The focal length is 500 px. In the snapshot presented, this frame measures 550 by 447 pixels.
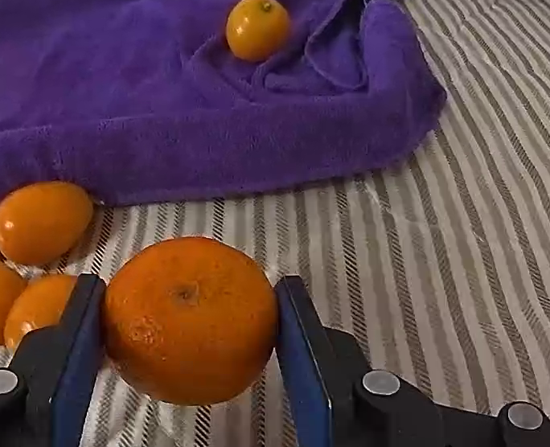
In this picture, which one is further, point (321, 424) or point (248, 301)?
point (248, 301)

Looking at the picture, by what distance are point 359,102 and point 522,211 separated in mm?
75

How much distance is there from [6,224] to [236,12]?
0.493 feet

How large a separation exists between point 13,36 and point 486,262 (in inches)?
14.25

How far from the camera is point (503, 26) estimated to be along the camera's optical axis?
0.25 m

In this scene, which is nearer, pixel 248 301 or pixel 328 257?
pixel 248 301

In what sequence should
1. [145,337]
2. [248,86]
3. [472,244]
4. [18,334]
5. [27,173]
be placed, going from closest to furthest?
1. [145,337]
2. [18,334]
3. [472,244]
4. [27,173]
5. [248,86]

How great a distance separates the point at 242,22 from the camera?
23.0 centimetres

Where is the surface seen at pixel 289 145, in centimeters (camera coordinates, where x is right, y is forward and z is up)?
(0.5, 17.6, 2.8)

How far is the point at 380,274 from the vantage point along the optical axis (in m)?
0.17

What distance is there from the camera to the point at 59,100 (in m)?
0.26

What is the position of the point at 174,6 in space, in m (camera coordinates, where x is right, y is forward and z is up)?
(-0.063, 0.300, 0.143)

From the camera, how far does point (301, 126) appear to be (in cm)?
17.2

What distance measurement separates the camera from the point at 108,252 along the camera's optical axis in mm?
188

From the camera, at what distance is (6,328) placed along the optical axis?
0.14 metres

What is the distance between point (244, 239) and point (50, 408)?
118 millimetres

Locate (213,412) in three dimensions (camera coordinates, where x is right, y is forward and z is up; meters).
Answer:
(-0.017, 0.141, -0.057)

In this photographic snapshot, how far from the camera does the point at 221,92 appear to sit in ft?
0.75

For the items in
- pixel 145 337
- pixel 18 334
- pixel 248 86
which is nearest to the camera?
pixel 145 337

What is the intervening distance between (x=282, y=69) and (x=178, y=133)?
0.08m

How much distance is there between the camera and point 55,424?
0.226 feet

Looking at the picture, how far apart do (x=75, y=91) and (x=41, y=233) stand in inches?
4.74

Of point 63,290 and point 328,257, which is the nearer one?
point 63,290
